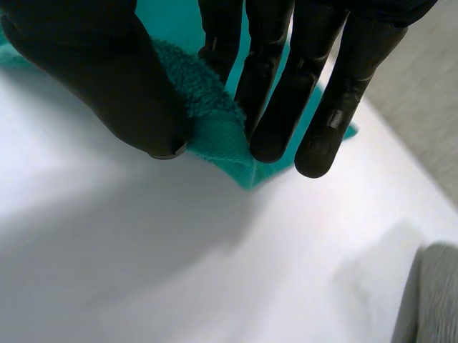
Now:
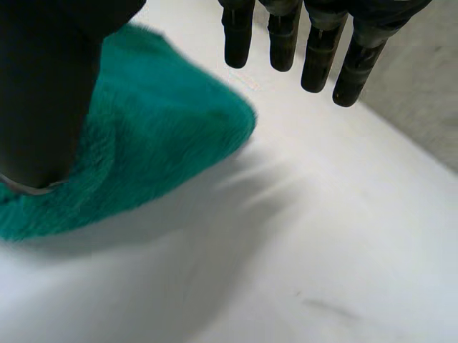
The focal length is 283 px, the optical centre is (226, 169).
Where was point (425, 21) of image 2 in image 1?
out of view
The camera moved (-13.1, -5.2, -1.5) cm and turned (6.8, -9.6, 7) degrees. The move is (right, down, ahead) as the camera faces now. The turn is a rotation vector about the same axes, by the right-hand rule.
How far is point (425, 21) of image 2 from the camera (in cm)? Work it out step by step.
Same point in image 1: out of view, so can't triangulate
Depth ≈ 51.0 cm
